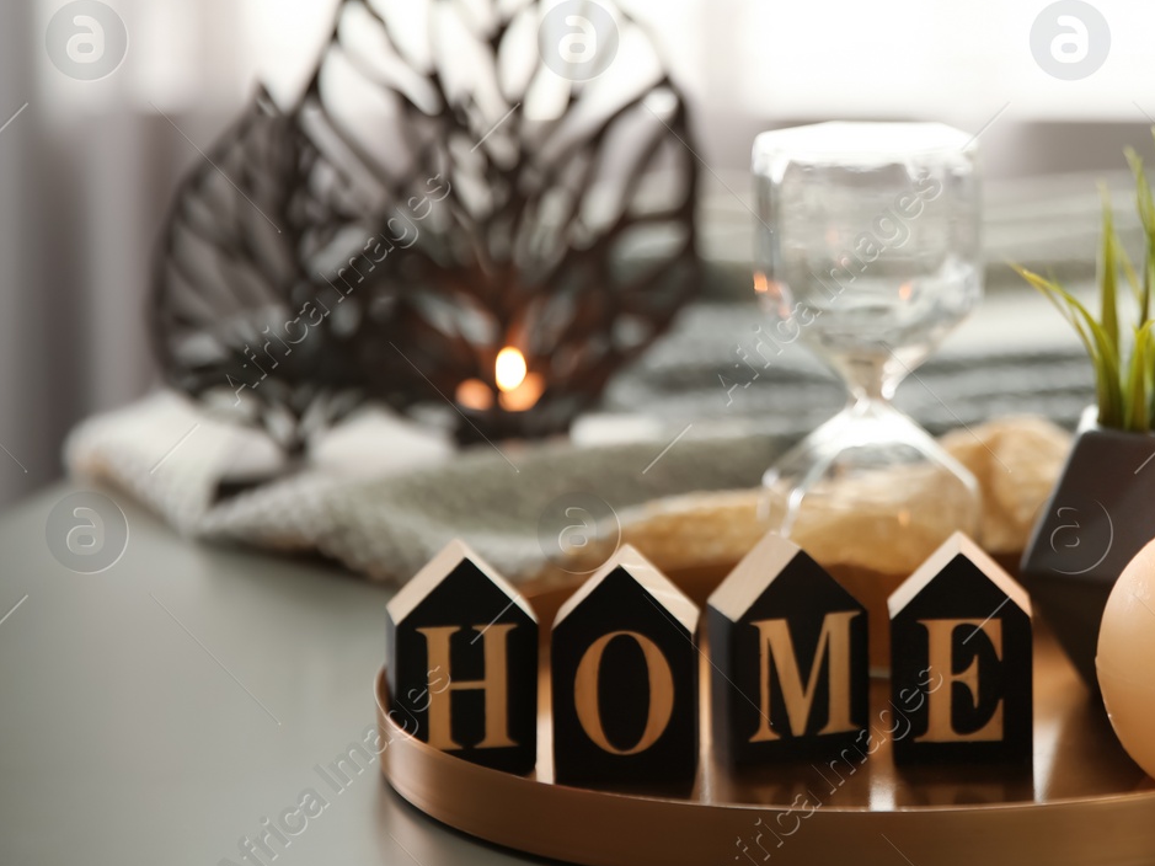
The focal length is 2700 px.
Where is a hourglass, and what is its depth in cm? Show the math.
Position in the image: (873, 329)
Opposite edges: (865, 123), (873, 663)
Size in pixels = √((873 − 865)² + (663 − 123)²) = 540 px
Real size ≈ 17.4 cm
Distance from the camera = focal length × real size ÷ size in pixels = 2700 × 17.4 ÷ 540 = 87.0 cm
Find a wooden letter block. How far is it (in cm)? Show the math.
Position in the image: (625, 680)
Opposite edges: (625, 786), (627, 546)
Size in pixels = √((627 − 625)² + (786 − 546)²) = 240 px
Real size ≈ 6.7 cm
Distance from the camera = focal length × real size ÷ size in pixels = 2700 × 6.7 ÷ 240 = 75.4 cm
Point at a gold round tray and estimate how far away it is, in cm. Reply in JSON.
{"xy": [950, 805], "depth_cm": 74.3}
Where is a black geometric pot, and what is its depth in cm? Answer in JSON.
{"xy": [1139, 509], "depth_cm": 80.7}
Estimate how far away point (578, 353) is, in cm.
119.4
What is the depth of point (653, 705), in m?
0.756
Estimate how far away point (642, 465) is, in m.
1.112
